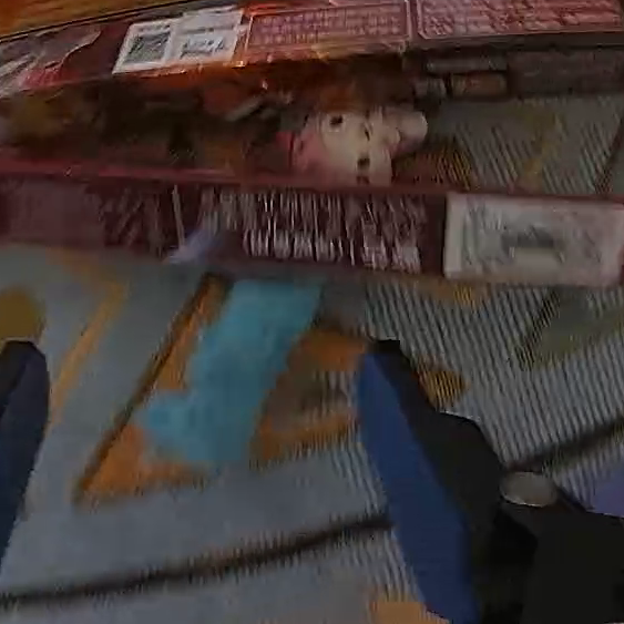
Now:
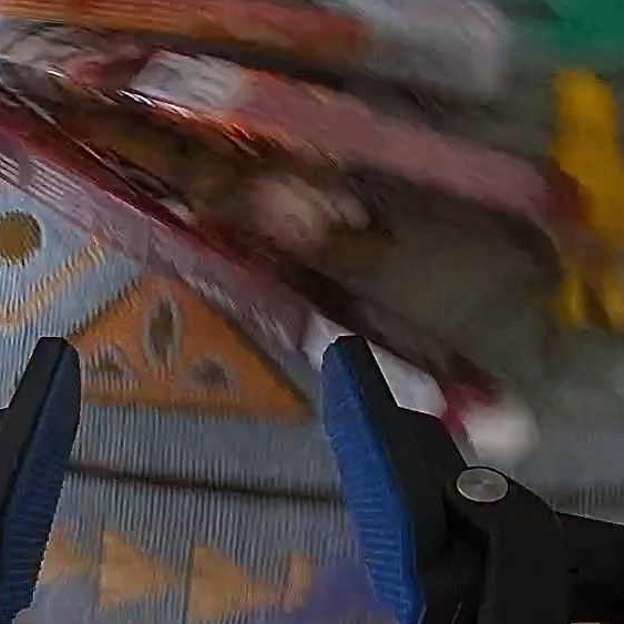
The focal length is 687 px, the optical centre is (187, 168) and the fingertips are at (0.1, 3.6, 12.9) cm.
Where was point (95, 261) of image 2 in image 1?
[123, 303]
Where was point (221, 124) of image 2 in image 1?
[234, 66]
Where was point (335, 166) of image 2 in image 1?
[395, 62]
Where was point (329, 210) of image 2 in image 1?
[387, 132]
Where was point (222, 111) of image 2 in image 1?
[230, 52]
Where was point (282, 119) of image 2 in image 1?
[308, 36]
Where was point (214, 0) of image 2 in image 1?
out of view
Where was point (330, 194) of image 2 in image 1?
[384, 114]
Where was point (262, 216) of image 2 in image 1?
[319, 167]
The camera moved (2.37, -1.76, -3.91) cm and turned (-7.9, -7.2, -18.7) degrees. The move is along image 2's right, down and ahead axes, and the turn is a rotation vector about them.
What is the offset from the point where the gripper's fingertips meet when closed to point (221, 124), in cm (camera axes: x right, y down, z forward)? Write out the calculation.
Match in image 1: (234, 66)
Lens distortion: small
Without the rotation = (234, 66) rotated by (7.9, 7.2, 18.7) degrees = (371, 1)
Disparity in x = 371 - 221 = 150 px
Pixels from centre = 371 - 187 = 184 px
Depth = (focal length * move right - pixels from centre * move ahead) / disparity = (687 * 2.37 - 184 * (-3.91)) / 150 = (1628.19 - (-719.44)) / 150 = 2347.63 / 150 = 15.7 cm
Right of the camera = (x - centre x) * depth / focal length = (221 - 187) * 15.7 / 687 = 0.8 cm
Down from the camera = (y - centre y) * depth / focal length = (124 - 168) * 15.7 / 687 = -1.0 cm
From the fingertips = (right, down, depth) - fingertips = (0.8, -1.0, 15.7) - (0.1, 3.6, 12.9) = (0.7, -4.6, 2.8) cm
Between the fingers? no
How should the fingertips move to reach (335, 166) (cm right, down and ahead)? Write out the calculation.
Match in image 1: (395, 62)
Lens distortion: small
Without the rotation = (395, 62) rotated by (7.9, 7.2, 18.7) degrees = (540, 50)
Disparity in x = 540 - 335 = 205 px
Pixels from centre = 540 - 187 = 353 px
Depth = (focal length * move right - pixels from centre * move ahead) / disparity = (687 * 2.37 - 353 * (-3.91)) / 205 = (1628.19 - (-1380.23)) / 205 = 3008.42 / 205 = 14.7 cm
Right of the camera = (x - centre x) * depth / focal length = (335 - 187) * 14.7 / 687 = 3.2 cm
Down from the camera = (y - centre y) * depth / focal length = (166 - 168) * 14.7 / 687 = 0.0 cm
From the fingertips = (right, down, depth) - fingertips = (3.2, 0.0, 14.7) - (0.1, 3.6, 12.9) = (3.1, -3.6, 1.8) cm
Between the fingers? no
